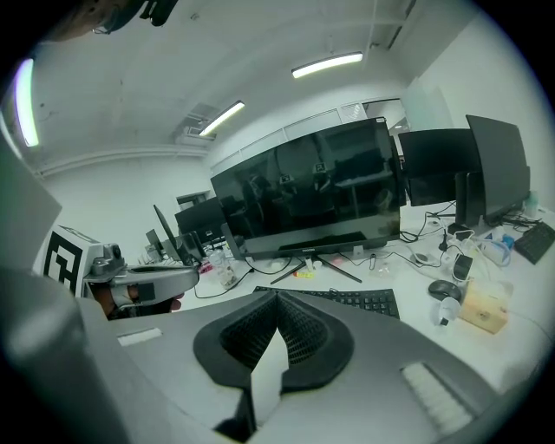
**Can you tell how far pixel (370, 195) is from the camera? (in millimetres)**
Approximately 321mm.

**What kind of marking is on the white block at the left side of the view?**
A black-and-white square marker pattern

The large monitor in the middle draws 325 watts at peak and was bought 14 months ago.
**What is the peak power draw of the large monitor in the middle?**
325 watts

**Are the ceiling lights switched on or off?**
The ceiling lights are switched on.

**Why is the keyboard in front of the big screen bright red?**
It isn't red; it's black.

**Can you tell how far pixel (308, 290) is from the camera? (in millimetres)**
Maybe 411mm.

**How far apart, point to point, are the keyboard at (365, 300) and pixel (276, 195)? (in millimetres)**
roughly 392mm

